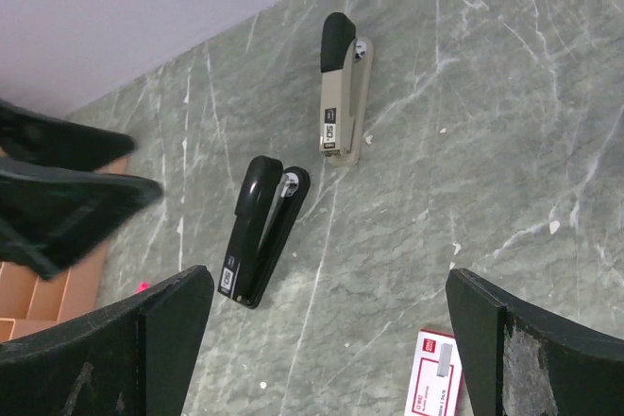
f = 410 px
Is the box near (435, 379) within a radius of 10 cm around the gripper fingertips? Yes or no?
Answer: no
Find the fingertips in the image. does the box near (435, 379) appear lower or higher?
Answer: lower
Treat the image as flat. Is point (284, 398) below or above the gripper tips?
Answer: below
